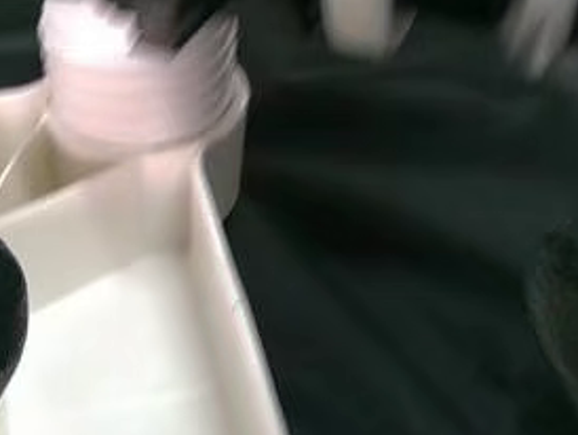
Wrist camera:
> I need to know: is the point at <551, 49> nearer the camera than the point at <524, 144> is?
yes
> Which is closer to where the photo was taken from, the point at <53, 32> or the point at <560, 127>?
point at <53, 32>
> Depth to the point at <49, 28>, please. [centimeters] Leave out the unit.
23.0
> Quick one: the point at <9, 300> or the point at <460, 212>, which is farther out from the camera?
point at <460, 212>
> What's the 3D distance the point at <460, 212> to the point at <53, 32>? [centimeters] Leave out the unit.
13.3
